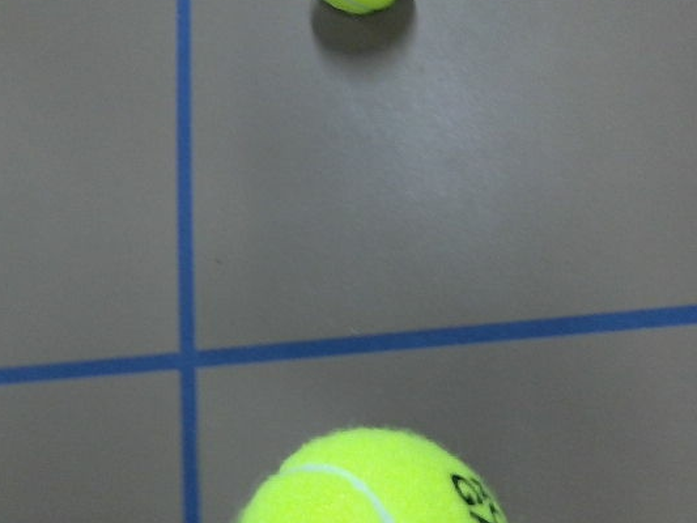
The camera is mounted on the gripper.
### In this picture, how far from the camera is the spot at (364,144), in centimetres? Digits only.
35.1

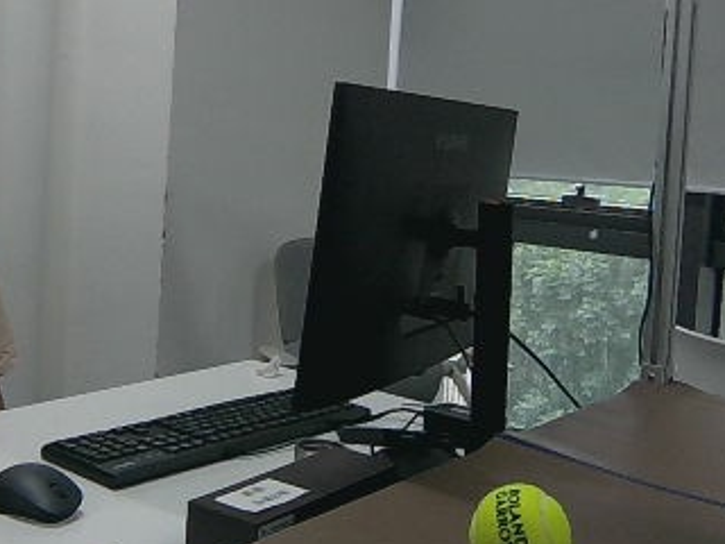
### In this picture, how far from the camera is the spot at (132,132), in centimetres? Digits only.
206.9

